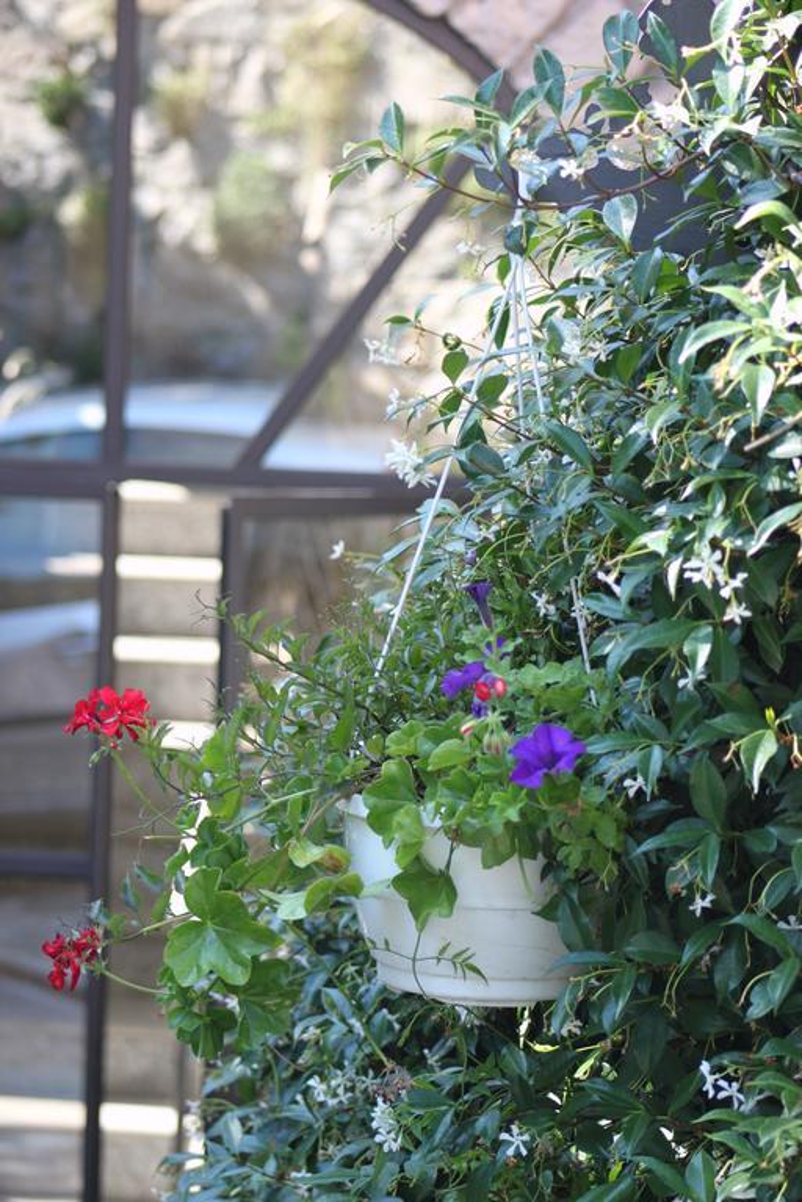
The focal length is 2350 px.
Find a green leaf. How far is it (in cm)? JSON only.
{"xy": [215, 935], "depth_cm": 215.7}
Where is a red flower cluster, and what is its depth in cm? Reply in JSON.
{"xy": [111, 714], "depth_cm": 236.5}
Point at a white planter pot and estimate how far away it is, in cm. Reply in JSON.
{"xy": [467, 927], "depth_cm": 216.4}
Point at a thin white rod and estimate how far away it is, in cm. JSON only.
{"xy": [440, 485], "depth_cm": 237.8}
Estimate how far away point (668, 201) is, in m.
2.372
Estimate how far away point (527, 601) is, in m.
2.361
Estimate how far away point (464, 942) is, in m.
2.165
